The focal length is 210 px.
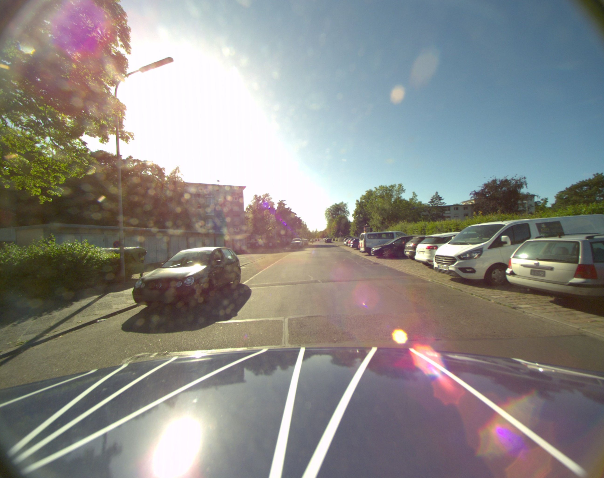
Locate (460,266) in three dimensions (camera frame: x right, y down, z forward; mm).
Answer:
(4888, 791, 6596)

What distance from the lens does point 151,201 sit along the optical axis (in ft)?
101

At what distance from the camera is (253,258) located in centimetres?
2002

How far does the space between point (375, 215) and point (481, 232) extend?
29009mm

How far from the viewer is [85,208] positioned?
69.4 feet

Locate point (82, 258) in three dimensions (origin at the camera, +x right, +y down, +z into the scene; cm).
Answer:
(-744, 56, 715)

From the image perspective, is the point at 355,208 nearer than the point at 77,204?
No

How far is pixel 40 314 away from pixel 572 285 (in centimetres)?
1193

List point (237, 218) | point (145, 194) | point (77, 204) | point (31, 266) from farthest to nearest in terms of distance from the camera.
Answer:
point (237, 218) → point (145, 194) → point (77, 204) → point (31, 266)

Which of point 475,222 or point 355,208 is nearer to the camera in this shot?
point 475,222

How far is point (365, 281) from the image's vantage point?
26.3 ft

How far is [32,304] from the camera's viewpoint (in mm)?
6044

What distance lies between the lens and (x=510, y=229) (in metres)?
6.44

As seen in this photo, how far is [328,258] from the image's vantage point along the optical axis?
54.8 feet

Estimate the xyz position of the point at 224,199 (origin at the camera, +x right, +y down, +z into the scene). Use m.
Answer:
(-20.64, -11.05, 55.76)

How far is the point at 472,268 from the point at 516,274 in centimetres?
139

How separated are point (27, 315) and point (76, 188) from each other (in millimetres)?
22634

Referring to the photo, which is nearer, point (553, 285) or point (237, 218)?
point (553, 285)

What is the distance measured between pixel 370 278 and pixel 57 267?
10354 millimetres

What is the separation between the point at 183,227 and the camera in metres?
46.8

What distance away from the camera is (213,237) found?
2713 cm

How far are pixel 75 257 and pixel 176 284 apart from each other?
5.19 metres

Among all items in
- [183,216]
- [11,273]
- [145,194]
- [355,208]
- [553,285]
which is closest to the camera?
[553,285]
